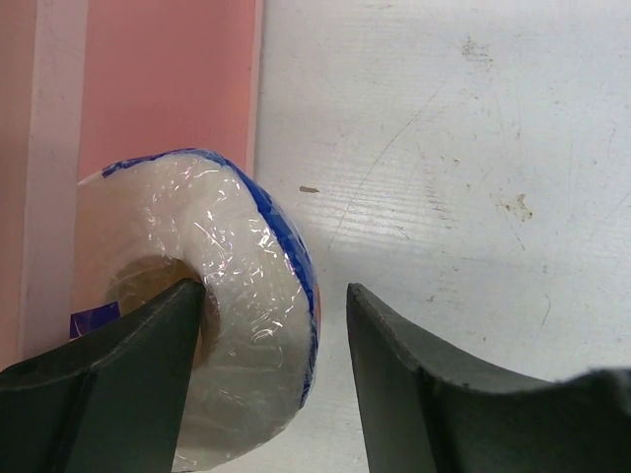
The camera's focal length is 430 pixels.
The point at x=446, y=147 — depth? Roughly is fine.
26 centimetres
Estimate, in the real 3D scene, the distance from the point at x=238, y=210 to the point at x=452, y=131. Roughly is fine.
18 centimetres
Is the point at x=234, y=205 nearer to the camera than the point at x=406, y=305, or the other way round?
the point at x=234, y=205
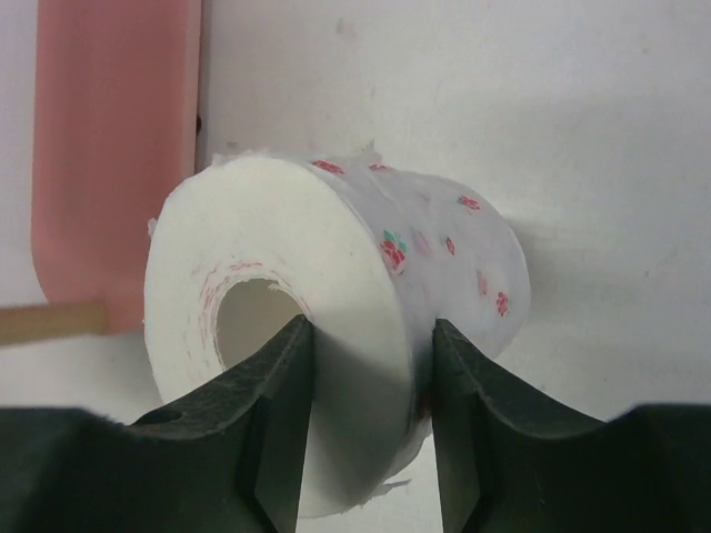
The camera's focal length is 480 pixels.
The point at x=348, y=87 — depth? Roughly is fine.
36 centimetres
Estimate, in the real 3D scene, the distance from the point at x=167, y=360 to the point at x=348, y=87. Roughly is fine.
26 centimetres
Is the point at x=46, y=289 nearer to the camera than the point at x=509, y=209, or the other way round?
the point at x=509, y=209
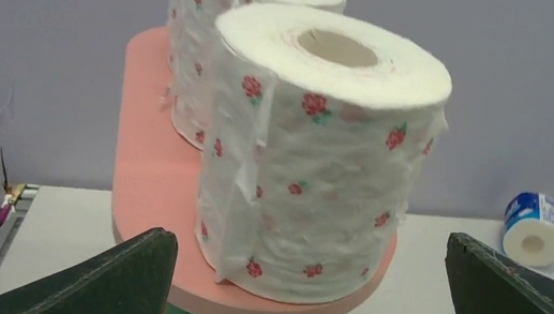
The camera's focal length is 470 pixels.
The point at x=152, y=199 — depth? Roughly is fine.
28 centimetres
Estimate, in the real 3D scene, the distance from the point at x=73, y=12 to the point at x=373, y=96. Roughly is fine.
61 centimetres
Is the point at x=515, y=293 nearer to the camera than the point at x=373, y=96, or the other way round?
the point at x=515, y=293
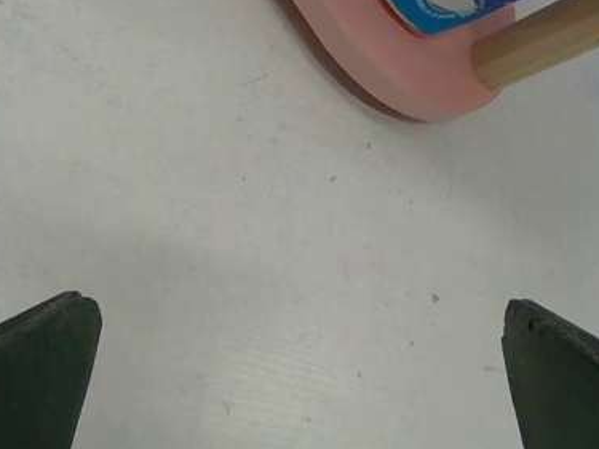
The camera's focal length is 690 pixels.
The point at x=179, y=405 — depth? Roughly is fine.
25 centimetres
Estimate, in the real 3D scene, the distance from the point at x=235, y=254 to the point at x=428, y=422. Roughly is fine.
13 centimetres
Is the point at x=428, y=422 nearer to the camera than the point at x=117, y=31, or the other way round?
the point at x=117, y=31
